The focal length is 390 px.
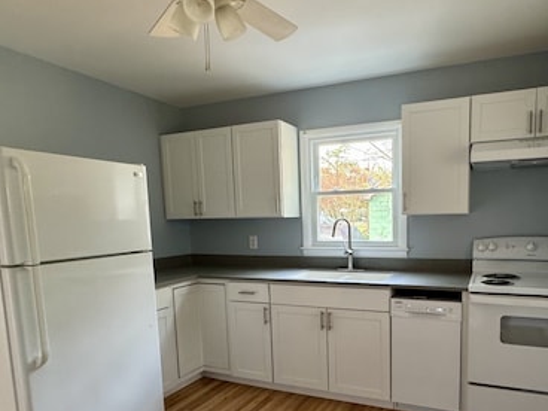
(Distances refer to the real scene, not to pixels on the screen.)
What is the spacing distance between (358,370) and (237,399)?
0.96 metres

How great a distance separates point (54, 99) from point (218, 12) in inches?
73.0

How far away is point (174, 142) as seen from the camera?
12.7 feet

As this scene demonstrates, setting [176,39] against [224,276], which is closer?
[176,39]

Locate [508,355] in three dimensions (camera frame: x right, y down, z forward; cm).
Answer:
(138, 88, 203)

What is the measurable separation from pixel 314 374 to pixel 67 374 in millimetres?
1546

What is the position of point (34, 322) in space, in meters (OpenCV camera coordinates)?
(-1.10, 0.57, 1.98)

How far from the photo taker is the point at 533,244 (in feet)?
8.19

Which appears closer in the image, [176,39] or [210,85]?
[176,39]

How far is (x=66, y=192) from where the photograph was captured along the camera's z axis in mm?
2178

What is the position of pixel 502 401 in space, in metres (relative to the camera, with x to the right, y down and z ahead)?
(1.37, 1.17, 2.02)

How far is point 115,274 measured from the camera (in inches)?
93.4

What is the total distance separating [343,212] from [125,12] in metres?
2.01

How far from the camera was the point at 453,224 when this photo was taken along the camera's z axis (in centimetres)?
285

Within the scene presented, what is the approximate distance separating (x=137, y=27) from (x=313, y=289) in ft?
6.34

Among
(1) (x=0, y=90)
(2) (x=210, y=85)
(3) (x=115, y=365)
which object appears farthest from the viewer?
(2) (x=210, y=85)

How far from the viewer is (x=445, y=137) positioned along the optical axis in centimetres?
261

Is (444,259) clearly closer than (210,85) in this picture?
Yes

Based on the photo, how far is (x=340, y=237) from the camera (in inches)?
134

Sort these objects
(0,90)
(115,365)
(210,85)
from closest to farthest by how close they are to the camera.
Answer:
(115,365) → (0,90) → (210,85)

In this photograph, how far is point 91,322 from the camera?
2.23m

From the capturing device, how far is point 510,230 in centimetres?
264

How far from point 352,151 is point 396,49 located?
2.94ft
